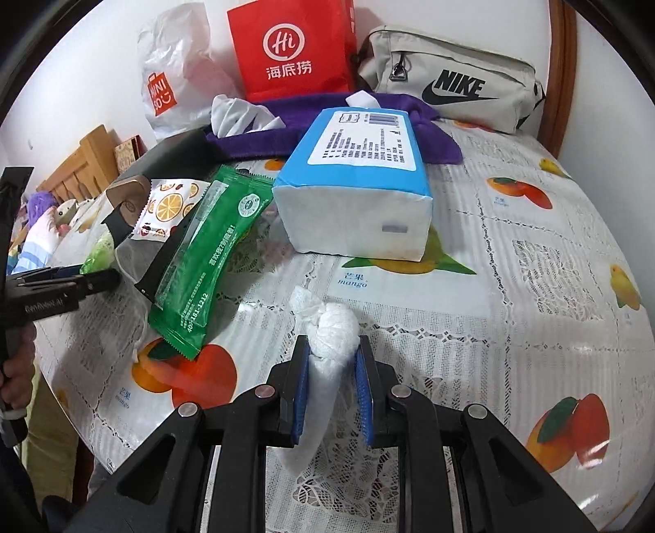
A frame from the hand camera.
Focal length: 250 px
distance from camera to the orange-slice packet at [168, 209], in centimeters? 17.3 cm
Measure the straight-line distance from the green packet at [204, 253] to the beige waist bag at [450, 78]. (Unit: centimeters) 45.9 cm
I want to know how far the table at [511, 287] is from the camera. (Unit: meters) 0.139 m
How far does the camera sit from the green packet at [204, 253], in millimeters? 143 mm
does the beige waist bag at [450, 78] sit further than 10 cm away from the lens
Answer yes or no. yes
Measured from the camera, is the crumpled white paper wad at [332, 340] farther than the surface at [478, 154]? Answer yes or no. no
